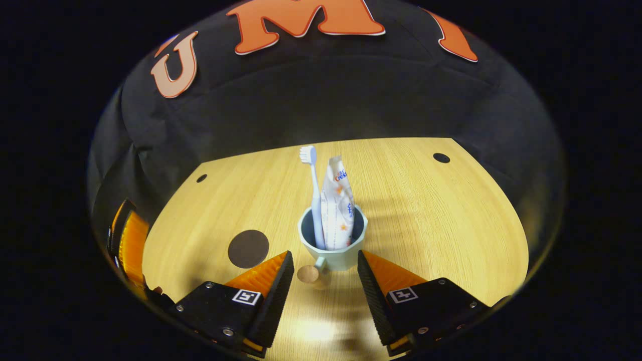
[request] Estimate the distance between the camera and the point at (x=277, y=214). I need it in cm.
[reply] Approx. 33.2 centimetres
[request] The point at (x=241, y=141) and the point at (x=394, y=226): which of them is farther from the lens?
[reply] The point at (x=241, y=141)
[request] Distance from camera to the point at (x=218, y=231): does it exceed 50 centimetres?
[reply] No
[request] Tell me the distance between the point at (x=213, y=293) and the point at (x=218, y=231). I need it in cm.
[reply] Approx. 30.4 centimetres
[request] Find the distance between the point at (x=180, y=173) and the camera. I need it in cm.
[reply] Approx. 48.9 centimetres
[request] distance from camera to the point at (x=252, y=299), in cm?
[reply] Approx. 6.6 centimetres
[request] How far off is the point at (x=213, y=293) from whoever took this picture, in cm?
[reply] Approx. 6.3 centimetres
